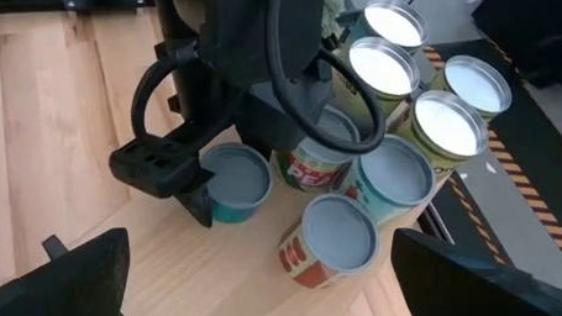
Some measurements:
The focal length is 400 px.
In the picture, if the silver-topped can @ <445, 128> slid a little to the right, would the sideways gap between the silver-topped can @ <445, 128> and the tomato-labelled can @ <329, 245> widen?
=> Yes.
If the silver-topped can @ <445, 128> were slid straight up to the top edge of the photo, would it still be in the right half?
=> Yes.
If the camera were pointing due north, would the teal can @ <241, 183> be west or east of the tomato-labelled can @ <329, 245>?
=> West.
If y grows downward from the top of the photo, does the silver-topped can @ <445, 128> have a smaller y than the teal can @ <241, 183>?
=> Yes.
